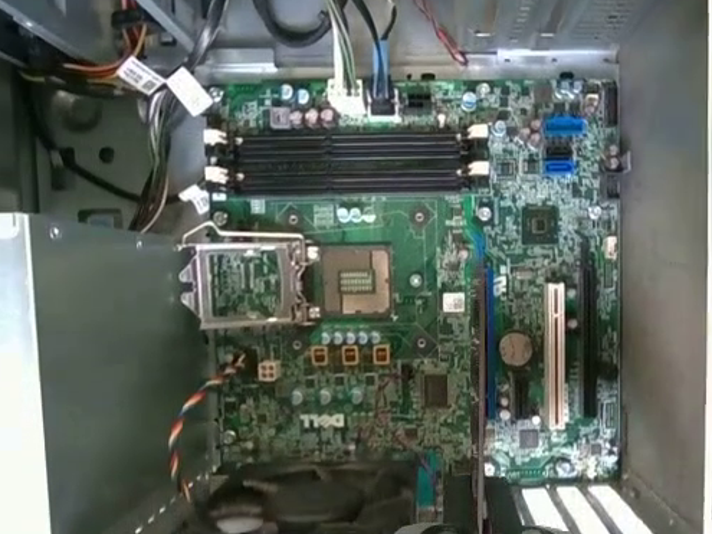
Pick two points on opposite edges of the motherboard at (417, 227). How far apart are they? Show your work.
True span ≈ 22.7 cm
Edges: (416, 81), (420, 459)
Span in the image = √((420 − 416)² + (459 − 81)²) = 378 px
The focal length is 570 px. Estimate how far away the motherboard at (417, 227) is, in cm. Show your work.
Distance from the camera = focal length × true span ÷ span in the image = 570 × 22.7 ÷ 378 = 34.2 cm
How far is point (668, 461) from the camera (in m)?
0.29
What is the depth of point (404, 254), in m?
0.34
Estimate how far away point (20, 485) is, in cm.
20.1
